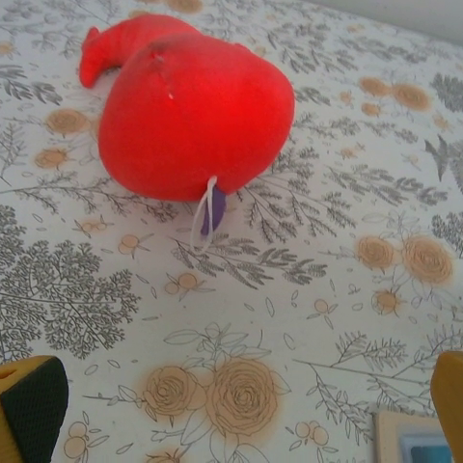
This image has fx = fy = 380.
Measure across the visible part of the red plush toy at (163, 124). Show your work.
Actual span ≈ 10.6 cm
Edge pixels: (126, 187), (215, 39)
Span in the image = √((215 - 126)² + (187 - 39)²) = 173 px
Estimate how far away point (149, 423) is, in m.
0.202
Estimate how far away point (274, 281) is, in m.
0.258
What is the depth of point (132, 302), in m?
0.235
